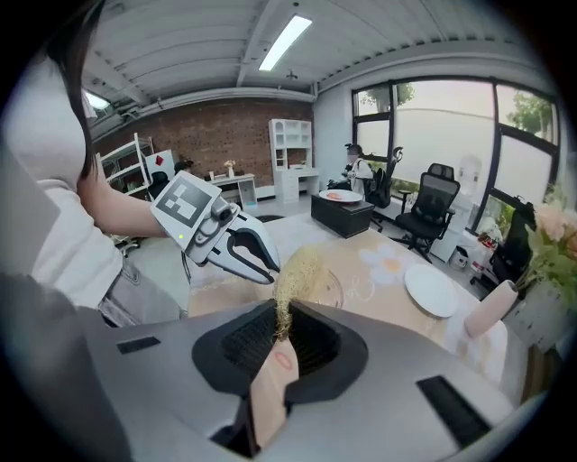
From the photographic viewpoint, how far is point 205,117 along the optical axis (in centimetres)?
206.7

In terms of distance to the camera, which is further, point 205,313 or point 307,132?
point 307,132

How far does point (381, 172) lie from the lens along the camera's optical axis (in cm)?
163.5

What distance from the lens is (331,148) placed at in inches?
107.37

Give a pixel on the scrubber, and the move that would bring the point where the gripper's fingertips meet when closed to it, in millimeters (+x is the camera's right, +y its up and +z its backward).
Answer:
[303,266], offset (24, 22, -18)

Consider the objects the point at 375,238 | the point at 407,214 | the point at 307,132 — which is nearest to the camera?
the point at 375,238

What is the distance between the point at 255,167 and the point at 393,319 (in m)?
3.401

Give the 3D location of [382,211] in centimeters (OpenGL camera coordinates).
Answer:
(175.3, 39.8, -211.4)

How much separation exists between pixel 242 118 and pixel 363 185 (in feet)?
9.195

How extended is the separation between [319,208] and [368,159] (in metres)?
2.802

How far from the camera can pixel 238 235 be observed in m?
0.210

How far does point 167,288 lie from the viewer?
115.1 centimetres

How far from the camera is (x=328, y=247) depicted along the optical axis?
0.385 metres

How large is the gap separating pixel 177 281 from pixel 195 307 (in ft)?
4.873

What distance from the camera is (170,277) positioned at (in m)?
1.290

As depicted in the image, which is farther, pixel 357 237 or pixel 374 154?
pixel 374 154

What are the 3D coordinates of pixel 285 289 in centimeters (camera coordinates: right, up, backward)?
(0.0, -4.6, -10.9)

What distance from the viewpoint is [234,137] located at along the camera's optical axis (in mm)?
2509
